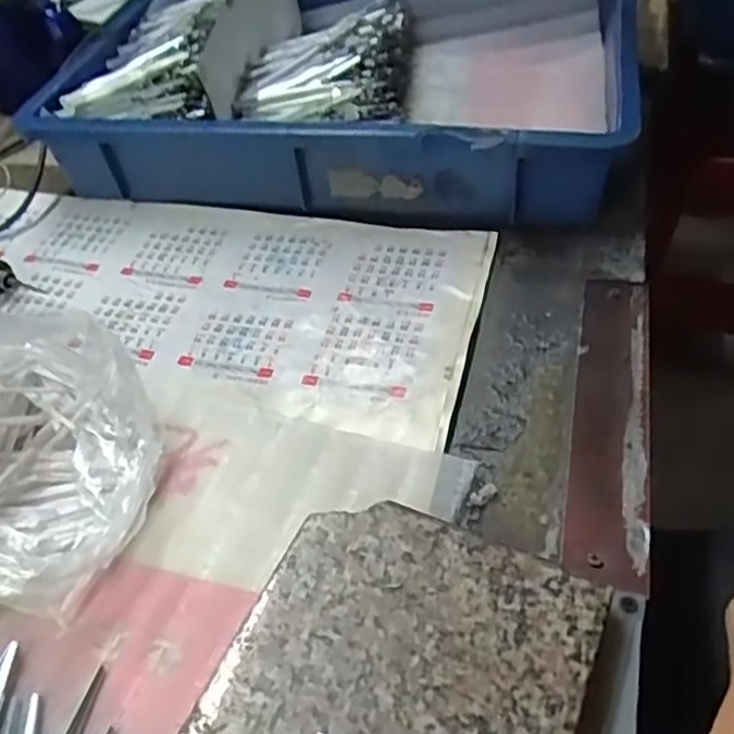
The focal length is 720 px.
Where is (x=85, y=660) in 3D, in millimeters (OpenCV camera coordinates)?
(-126, 131, 324)

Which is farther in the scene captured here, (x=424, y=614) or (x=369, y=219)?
(x=369, y=219)

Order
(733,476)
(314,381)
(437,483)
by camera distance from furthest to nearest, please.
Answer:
1. (733,476)
2. (314,381)
3. (437,483)

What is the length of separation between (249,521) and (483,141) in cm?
26.6

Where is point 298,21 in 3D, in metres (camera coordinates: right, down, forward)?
(-0.067, -0.337, 0.698)

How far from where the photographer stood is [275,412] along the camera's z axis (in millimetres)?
407

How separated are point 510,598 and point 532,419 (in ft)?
0.397

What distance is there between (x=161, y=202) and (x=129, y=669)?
0.363m

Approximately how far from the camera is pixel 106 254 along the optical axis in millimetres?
531

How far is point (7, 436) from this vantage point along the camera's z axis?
384 millimetres

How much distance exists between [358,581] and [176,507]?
119mm

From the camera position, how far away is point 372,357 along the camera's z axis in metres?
0.432

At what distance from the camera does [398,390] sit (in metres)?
0.410

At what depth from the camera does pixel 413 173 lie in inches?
19.17

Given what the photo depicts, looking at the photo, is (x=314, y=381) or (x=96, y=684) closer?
(x=96, y=684)

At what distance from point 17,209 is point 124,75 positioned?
13.9 cm

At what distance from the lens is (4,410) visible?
389 millimetres

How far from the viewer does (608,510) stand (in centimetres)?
34.6

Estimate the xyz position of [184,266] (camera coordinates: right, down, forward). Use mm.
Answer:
(-130, -71, 513)

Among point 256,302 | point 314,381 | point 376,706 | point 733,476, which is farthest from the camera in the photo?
point 733,476

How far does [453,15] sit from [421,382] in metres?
0.436

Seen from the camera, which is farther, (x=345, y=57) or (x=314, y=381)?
(x=345, y=57)

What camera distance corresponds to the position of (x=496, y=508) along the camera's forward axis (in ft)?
1.172
